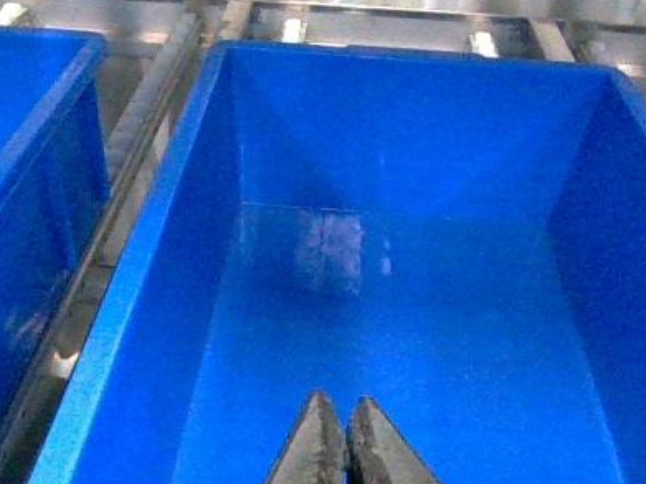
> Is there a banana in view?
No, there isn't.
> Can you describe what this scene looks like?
The view looks down into an open blue bin with a smooth, slightly shiny floor and nothing in it. Part of another blue bin is visible on the left, and metal rails run beside and behind the bins. Two dark gripper fingertips poke in from the bottom.
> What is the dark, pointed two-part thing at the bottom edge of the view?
It looks like the pair of fingers of the gripper.
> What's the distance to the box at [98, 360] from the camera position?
approx. 322 mm
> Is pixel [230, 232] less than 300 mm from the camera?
no
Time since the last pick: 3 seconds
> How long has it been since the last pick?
It has been 3 seconds since the last pick.
